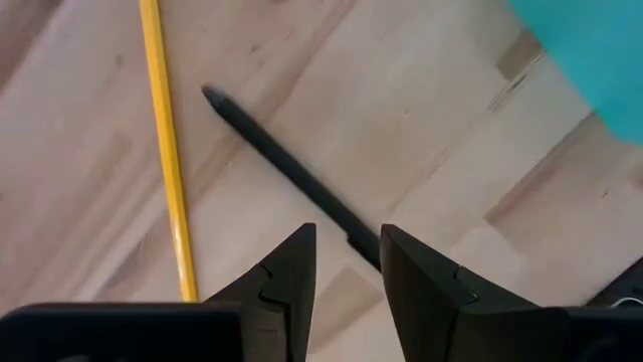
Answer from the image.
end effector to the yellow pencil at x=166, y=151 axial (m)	0.054
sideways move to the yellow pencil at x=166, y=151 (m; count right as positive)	-0.085
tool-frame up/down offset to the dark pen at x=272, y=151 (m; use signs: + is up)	+0.017
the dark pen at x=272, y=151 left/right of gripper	left
